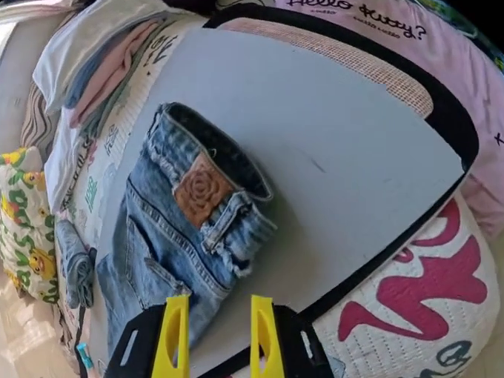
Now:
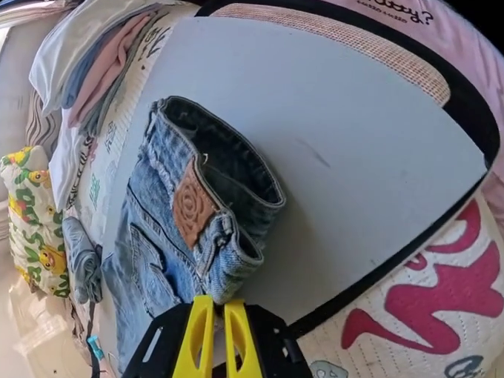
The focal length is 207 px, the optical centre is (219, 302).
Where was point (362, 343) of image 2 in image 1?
[358, 334]
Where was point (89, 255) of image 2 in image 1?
[82, 258]
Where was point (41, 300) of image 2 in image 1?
[29, 306]
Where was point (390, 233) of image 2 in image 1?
[380, 229]
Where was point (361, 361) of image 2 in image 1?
[357, 352]
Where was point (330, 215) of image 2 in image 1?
[325, 215]
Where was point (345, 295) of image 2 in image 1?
[339, 289]
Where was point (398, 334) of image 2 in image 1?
[390, 323]
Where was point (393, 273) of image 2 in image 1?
[382, 266]
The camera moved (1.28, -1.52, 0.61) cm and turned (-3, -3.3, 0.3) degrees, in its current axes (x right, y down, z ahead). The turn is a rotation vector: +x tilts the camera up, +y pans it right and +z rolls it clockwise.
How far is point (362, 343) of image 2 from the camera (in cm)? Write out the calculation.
Match in image 1: (358, 334)
Lens distortion: too large to triangulate
Depth ≈ 15.1 cm
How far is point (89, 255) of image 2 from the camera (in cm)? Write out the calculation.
Match in image 1: (82, 258)
Lens distortion: too large to triangulate
Depth ≈ 51.6 cm
